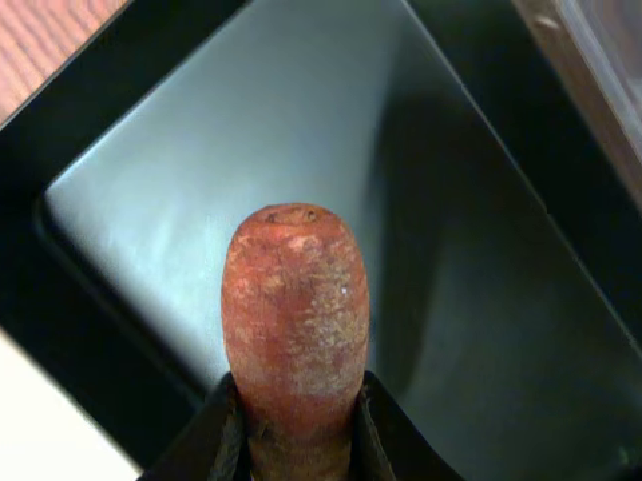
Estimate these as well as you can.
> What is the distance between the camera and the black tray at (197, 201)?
17.1 cm
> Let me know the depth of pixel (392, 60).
15.9 cm
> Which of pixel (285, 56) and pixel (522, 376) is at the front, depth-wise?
pixel (285, 56)
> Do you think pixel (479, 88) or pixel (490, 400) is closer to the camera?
pixel (479, 88)
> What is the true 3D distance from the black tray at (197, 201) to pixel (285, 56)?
6.4 cm
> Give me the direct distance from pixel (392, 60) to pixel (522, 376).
14.0 cm
